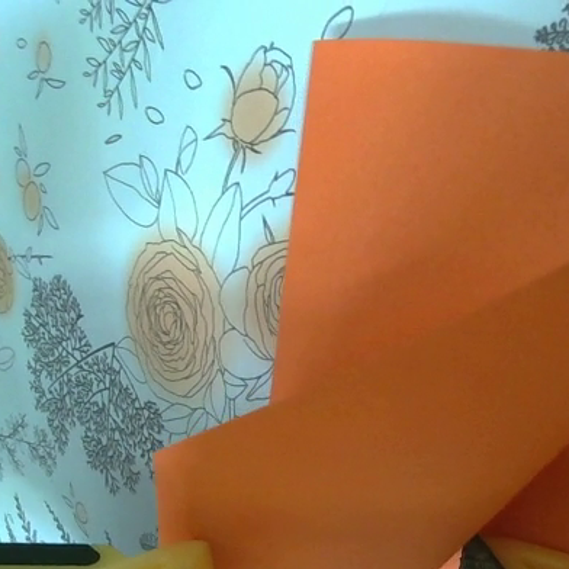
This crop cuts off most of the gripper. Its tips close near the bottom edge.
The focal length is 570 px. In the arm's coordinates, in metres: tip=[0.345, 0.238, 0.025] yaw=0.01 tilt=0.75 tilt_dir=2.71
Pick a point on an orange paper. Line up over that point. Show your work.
Orange paper: pixel (517, 224)
Spot straight below the gripper: (343, 563)
Error right in the image ≈ 0.025 m
Error up in the image ≈ 0.054 m
Image right, in the arm's axes = (cos(yaw), sin(yaw)) = (cos(0.01), sin(0.01)) = (1.000, 0.010)
Image up, in the arm's axes = (-sin(yaw), cos(yaw)) = (-0.010, 1.000)
Move = error right × image right + error up × image up = 0.025 × (1.000, 0.010) + 0.054 × (-0.010, 1.000) = (0.024, 0.054) m
New position = tip + move = (0.345, 0.238) + (0.024, 0.054) = (0.369, 0.292) m
Length of the move = √(0.024² + 0.054²) = 0.059 m
Lined up before the move (within 0.02 m)? 0.059 ≥ 0.02, so no
